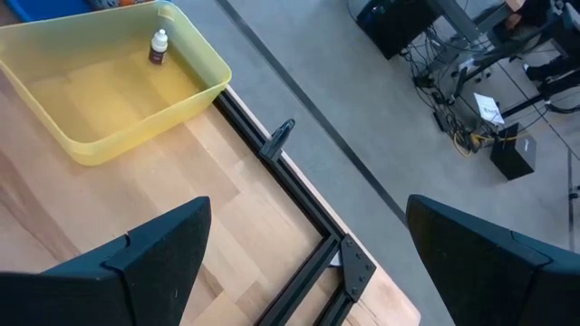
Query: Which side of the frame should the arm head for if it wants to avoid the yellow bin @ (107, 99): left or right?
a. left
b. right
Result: b. right
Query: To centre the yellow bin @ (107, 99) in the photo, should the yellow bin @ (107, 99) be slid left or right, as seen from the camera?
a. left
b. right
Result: b. right
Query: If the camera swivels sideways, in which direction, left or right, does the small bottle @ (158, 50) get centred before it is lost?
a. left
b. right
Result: a. left
